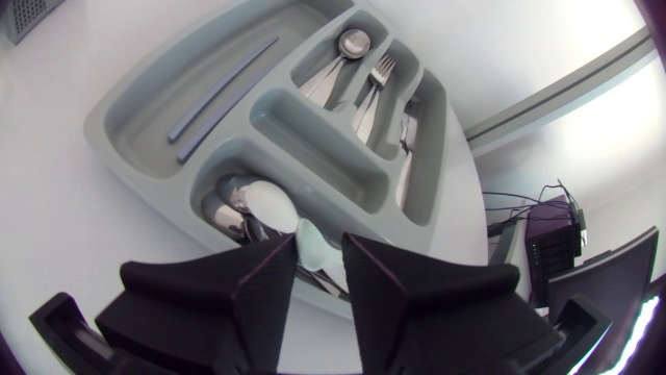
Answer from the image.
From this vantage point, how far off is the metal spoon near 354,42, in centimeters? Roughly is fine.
29 centimeters

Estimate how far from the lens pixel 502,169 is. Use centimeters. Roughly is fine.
80 centimeters

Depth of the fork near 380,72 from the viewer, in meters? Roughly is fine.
0.31 meters

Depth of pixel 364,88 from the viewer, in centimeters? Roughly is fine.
29 centimeters

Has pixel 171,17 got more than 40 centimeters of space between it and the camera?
nope

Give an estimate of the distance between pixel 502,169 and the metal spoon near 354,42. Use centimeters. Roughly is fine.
89 centimeters

